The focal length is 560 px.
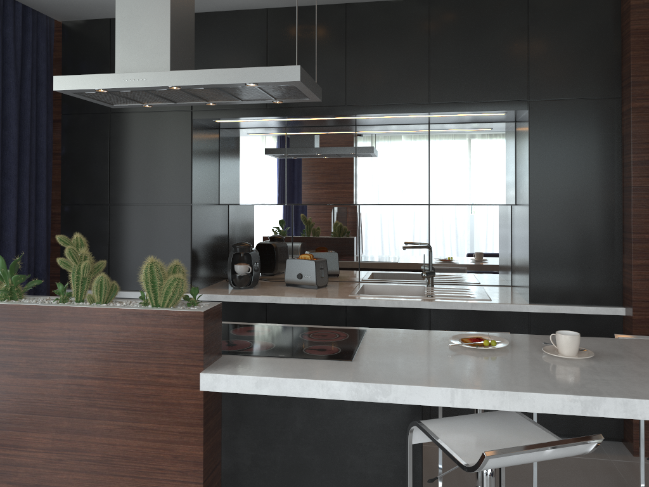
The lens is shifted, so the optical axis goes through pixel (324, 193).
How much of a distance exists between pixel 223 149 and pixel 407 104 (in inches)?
56.2

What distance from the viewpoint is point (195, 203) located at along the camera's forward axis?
3627 mm

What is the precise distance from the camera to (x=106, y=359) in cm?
200

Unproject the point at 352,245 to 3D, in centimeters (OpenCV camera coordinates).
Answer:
(20, 38, 406)

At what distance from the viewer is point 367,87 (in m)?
3.37

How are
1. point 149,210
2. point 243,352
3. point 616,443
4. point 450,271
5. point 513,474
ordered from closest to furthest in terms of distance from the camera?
1. point 243,352
2. point 513,474
3. point 616,443
4. point 149,210
5. point 450,271

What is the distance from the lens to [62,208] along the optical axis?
12.2ft

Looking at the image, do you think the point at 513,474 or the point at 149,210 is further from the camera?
the point at 149,210

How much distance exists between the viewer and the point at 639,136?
9.74 feet

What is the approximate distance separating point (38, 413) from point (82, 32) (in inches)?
101

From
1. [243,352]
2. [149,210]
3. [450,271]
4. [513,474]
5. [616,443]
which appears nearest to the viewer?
[243,352]

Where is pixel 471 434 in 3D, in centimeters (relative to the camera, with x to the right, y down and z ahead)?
(45, 73, 170)

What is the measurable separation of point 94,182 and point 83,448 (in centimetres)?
205

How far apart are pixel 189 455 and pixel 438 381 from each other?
2.94 ft

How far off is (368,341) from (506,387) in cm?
69

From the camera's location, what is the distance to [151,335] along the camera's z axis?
1.97 metres

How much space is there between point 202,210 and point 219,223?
33cm

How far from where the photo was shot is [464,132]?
147 inches

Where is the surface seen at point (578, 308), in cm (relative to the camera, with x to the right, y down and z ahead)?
(142, 64, 311)

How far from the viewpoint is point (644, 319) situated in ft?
9.69

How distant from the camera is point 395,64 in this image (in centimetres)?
335

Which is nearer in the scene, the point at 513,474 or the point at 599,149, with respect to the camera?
the point at 513,474

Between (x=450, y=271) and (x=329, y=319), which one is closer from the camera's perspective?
(x=329, y=319)
